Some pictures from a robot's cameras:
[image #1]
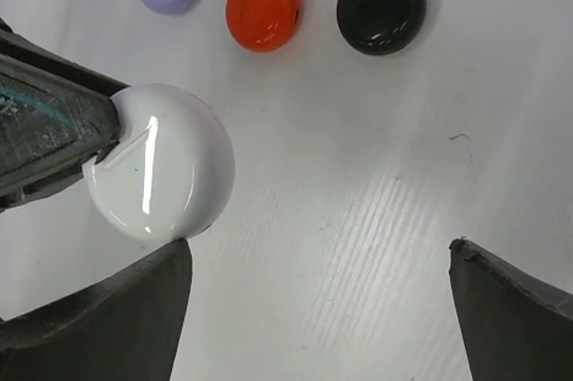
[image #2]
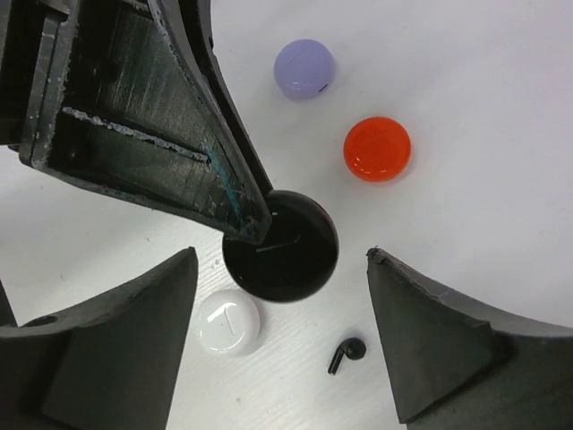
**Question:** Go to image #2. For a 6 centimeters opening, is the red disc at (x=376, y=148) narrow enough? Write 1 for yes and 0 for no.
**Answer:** 1

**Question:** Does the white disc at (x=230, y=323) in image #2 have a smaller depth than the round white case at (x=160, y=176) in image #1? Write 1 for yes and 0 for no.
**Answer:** 0

